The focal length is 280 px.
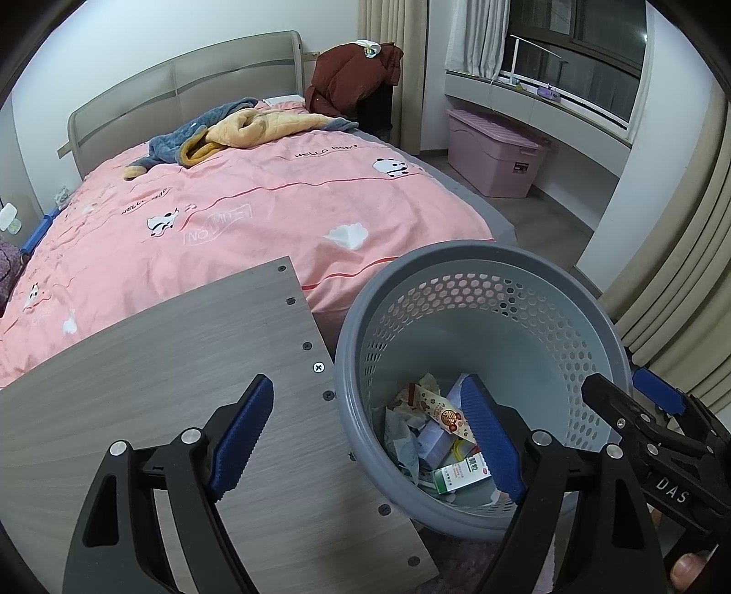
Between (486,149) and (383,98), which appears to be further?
(486,149)

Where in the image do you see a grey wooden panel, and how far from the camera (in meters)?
(160, 365), 0.203 meters

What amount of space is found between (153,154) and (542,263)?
1.318m

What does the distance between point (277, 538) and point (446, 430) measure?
0.896ft

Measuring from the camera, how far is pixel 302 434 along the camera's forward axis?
179 millimetres

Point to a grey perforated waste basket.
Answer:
[567, 320]

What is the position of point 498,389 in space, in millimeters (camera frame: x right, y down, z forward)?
(199, 116, 380)

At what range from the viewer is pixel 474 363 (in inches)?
15.31

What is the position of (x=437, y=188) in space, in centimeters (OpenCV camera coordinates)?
(16.0, -27.9, 57.7)

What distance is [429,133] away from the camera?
181.7 centimetres

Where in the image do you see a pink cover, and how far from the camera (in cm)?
(228, 205), 44.0 cm

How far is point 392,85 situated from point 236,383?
1542 mm

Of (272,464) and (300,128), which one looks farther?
(300,128)

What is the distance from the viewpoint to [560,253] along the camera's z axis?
131.4 centimetres

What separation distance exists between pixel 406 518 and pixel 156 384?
228mm

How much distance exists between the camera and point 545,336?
0.928 ft

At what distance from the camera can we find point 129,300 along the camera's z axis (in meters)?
0.333

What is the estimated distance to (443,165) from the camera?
1.890 metres

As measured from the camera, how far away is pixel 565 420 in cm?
23.5
